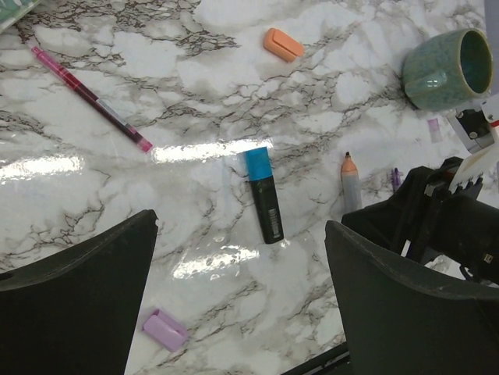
1. A hand sweeping in sideways from the right side of the frame would come level with which one first, the light purple cap at (x=161, y=327) or the orange pen cap at (x=277, y=42)?
The orange pen cap
2. If the light purple cap at (x=161, y=327) should be pushed toward the orange pen cap at (x=277, y=42), do the fingers go on its right or left side in the camera image?
Left
